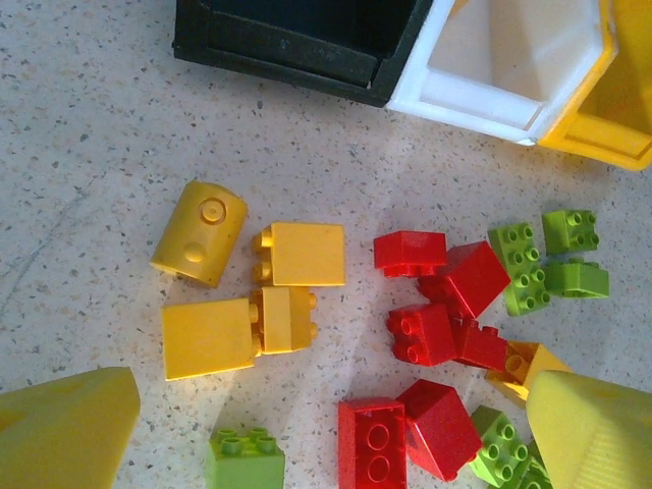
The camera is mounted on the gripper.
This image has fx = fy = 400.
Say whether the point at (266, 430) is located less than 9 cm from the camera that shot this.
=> No
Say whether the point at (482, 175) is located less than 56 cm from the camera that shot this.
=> Yes
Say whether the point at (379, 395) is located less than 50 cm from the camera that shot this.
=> Yes
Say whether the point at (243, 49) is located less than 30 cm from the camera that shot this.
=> Yes
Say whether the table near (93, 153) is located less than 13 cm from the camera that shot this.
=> No
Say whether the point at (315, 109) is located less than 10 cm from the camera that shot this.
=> No
